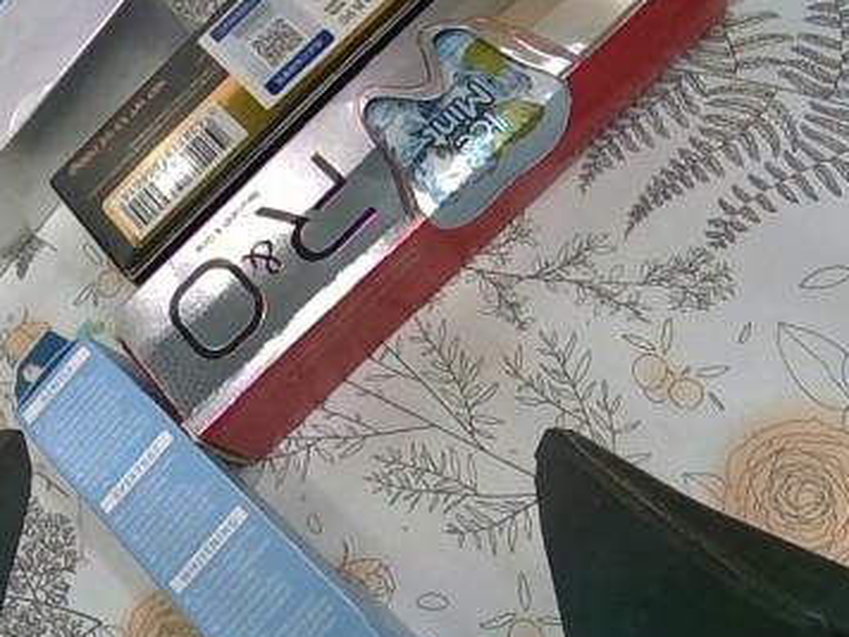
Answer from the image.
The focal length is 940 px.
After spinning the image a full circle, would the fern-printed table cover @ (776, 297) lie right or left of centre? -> right
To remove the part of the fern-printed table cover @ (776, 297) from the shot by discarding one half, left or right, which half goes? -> right
